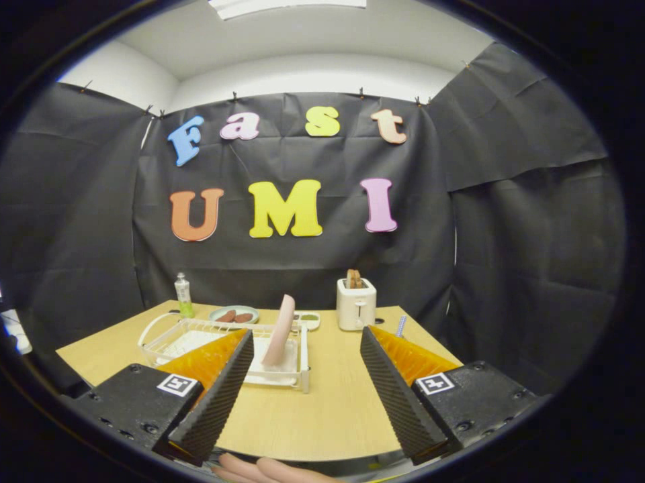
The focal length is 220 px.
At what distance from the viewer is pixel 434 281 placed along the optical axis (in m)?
1.043

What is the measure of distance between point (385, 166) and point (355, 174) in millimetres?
184

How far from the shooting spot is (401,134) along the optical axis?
1071mm

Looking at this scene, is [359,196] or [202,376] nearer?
[202,376]

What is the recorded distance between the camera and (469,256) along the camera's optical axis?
0.921 metres

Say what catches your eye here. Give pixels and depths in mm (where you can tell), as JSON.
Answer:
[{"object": "small green dish", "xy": [234, 314], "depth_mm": 766}, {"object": "light wooden table", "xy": [335, 410]}, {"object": "white wire dish rack", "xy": [193, 342]}, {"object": "pink plate", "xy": [279, 330]}, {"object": "white toaster", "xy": [357, 304], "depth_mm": 673}]

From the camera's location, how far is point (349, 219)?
104.7 centimetres

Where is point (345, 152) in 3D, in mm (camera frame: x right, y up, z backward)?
(126, 544, -1063)

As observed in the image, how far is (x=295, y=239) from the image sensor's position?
1.028 meters

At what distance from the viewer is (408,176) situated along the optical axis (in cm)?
105.7

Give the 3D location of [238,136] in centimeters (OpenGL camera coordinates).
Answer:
(-45.2, 67.1, -99.4)

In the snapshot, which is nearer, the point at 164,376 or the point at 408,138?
the point at 164,376

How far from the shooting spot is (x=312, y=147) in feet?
3.422

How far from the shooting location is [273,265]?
1.013 meters

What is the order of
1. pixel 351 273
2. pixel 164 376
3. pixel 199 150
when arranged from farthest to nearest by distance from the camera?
pixel 199 150 > pixel 351 273 > pixel 164 376

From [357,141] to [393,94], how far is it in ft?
2.033

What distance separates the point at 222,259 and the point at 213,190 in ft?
1.374

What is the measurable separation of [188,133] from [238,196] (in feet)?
2.070
